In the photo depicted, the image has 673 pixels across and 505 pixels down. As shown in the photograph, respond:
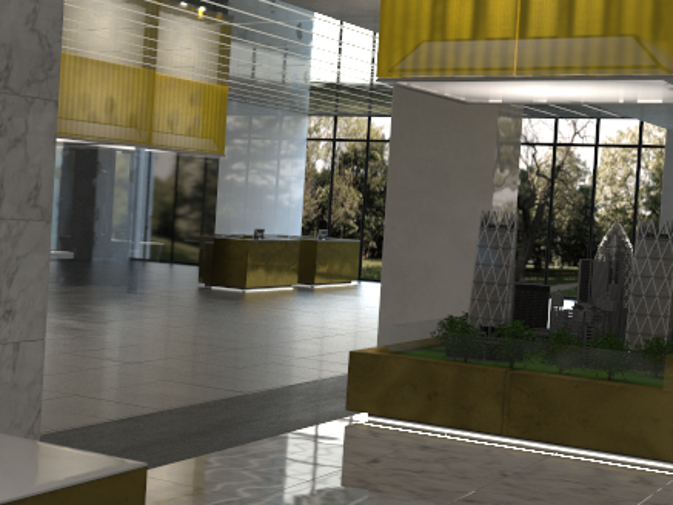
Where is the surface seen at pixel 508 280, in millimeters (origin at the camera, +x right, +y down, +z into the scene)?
(2082, 361, 19008)

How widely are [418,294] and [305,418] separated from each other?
20.3ft

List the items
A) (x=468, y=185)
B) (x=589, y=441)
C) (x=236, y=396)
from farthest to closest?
(x=468, y=185) → (x=236, y=396) → (x=589, y=441)

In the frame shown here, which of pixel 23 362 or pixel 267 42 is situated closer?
pixel 23 362

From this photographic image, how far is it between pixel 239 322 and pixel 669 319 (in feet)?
40.4

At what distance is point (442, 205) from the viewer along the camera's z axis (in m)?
22.7

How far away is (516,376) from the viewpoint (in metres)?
16.7

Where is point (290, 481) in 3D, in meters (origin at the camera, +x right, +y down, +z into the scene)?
(-0.44, 2.16, 13.10)

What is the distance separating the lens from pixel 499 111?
22.5m

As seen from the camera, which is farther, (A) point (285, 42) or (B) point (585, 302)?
(A) point (285, 42)

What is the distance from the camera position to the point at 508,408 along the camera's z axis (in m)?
16.7

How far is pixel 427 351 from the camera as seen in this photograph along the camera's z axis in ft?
57.1

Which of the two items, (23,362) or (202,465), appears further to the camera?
(202,465)

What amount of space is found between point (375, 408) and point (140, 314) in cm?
1282

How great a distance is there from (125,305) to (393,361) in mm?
15152

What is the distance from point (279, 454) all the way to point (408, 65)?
5088 mm

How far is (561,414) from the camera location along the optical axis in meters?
16.5

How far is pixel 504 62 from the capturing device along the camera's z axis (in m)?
16.3

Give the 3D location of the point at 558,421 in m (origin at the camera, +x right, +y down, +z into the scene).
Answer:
(2.29, 1.87, 16.53)

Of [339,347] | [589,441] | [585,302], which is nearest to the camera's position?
[589,441]

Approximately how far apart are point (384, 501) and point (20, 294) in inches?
158

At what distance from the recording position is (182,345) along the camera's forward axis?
2386cm

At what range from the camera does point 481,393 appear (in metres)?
16.8
